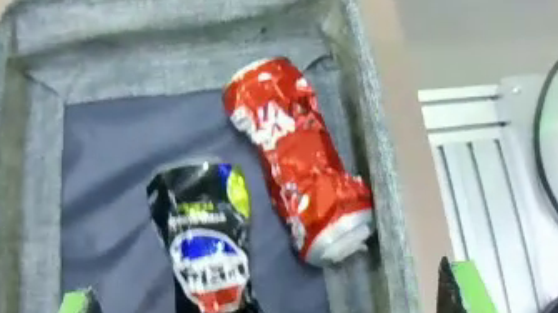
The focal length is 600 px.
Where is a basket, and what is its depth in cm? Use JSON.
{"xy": [14, 157], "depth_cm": 36.2}
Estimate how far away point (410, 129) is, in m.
0.409
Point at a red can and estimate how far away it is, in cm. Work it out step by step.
Position in the image: (295, 160)
Endpoints: (253, 64), (351, 254)
Size in the image = √((351 - 253)² + (254 - 64)²) = 214 px
Actual size ≈ 12.9 cm
Distance from the camera = focal length × actual size / size in the image = 600 × 12.9 / 214 = 36.2 cm
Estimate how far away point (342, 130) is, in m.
0.389
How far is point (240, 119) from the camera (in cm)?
37.0
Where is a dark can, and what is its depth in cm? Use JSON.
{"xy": [209, 282], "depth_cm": 30.4}
